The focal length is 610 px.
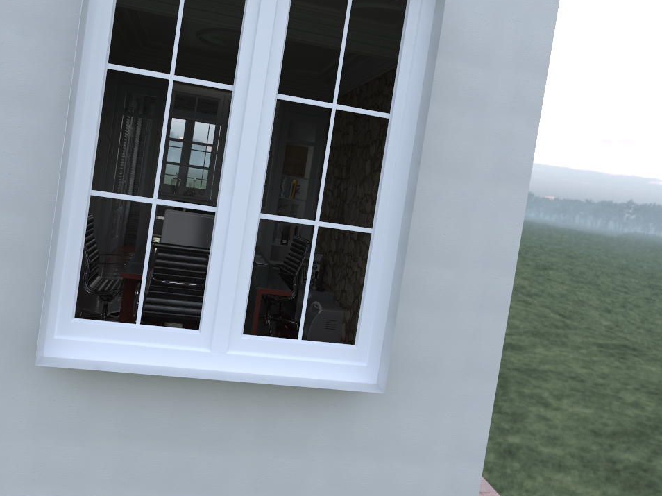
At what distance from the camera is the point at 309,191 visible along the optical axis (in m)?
8.47

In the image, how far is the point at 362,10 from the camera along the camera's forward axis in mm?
4749

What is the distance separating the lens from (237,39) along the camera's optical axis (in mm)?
6360

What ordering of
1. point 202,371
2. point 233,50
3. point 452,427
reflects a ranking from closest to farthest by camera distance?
point 202,371 < point 452,427 < point 233,50

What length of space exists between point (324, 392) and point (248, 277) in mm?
724

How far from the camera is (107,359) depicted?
269 cm

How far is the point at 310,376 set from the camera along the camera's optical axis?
2.90 metres

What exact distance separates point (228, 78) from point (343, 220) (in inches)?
107

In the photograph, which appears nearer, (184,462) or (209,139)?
(184,462)

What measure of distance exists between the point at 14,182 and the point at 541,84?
256cm

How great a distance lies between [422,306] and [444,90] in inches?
42.7

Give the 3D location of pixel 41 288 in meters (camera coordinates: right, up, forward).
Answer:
(-1.29, -0.18, 2.73)

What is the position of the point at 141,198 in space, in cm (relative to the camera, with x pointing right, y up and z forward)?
(-83, 22, 268)

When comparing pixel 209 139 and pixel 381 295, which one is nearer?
pixel 381 295

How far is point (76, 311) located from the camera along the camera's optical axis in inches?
242

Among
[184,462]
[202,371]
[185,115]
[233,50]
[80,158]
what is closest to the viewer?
[80,158]

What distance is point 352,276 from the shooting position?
20.3 ft

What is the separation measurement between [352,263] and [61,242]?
389 centimetres

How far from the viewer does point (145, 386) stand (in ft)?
9.45

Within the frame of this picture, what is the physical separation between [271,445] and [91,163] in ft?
5.18

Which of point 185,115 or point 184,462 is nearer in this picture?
point 184,462

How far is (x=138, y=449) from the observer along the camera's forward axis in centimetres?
291

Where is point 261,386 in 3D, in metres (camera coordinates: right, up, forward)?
(-0.34, -0.66, 3.00)
